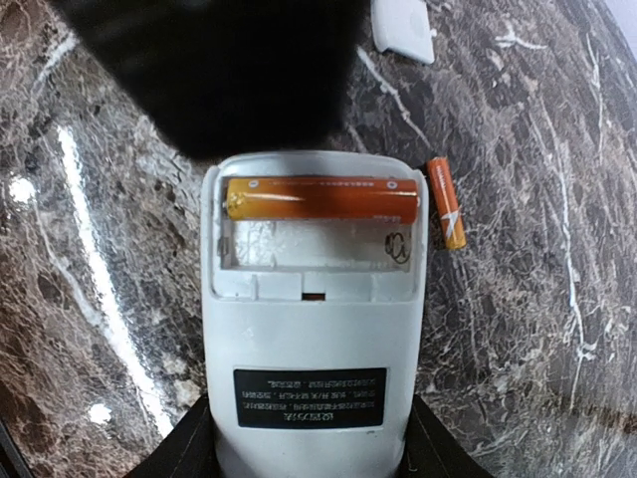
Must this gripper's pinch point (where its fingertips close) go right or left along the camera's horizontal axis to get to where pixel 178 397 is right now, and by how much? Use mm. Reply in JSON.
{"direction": "left", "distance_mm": 53}

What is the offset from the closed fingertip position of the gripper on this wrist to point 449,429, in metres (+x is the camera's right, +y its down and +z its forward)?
(0.074, 0.048, 0.057)

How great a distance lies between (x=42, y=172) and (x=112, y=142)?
3.6cm

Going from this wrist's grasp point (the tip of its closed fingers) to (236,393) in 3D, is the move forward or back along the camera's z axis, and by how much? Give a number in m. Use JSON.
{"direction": "back", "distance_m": 0.018}

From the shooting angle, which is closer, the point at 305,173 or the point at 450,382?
the point at 305,173

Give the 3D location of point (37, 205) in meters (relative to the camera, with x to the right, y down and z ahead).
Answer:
(-0.115, -0.015, 0.113)

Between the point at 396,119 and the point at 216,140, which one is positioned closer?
the point at 216,140

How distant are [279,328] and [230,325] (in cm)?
1.1

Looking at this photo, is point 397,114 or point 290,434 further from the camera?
point 397,114

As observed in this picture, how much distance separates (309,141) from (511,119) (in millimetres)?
134

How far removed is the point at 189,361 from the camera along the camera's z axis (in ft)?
0.409

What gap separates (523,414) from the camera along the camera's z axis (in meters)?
0.165

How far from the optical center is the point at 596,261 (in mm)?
194

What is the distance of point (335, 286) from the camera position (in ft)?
0.254

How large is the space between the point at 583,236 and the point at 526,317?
0.088 meters

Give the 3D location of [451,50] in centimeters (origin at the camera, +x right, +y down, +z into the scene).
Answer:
(8.5, -11.4, 17.1)

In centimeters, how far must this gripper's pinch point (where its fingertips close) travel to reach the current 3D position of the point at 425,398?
8.3

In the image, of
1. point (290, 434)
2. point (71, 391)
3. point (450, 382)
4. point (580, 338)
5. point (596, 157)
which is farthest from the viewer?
point (596, 157)

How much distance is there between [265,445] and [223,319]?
0.116 ft

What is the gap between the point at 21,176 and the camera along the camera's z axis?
0.364ft

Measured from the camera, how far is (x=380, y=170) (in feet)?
0.259

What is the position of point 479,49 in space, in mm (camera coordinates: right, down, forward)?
(110, -123, 178)

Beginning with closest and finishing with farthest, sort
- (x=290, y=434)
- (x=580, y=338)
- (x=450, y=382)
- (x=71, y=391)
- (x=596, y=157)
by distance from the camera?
(x=290, y=434) → (x=71, y=391) → (x=450, y=382) → (x=580, y=338) → (x=596, y=157)

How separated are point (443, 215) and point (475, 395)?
0.099 m

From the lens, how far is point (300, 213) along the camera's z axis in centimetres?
7.5

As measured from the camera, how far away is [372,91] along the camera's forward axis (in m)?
0.154

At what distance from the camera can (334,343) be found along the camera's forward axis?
0.076 meters
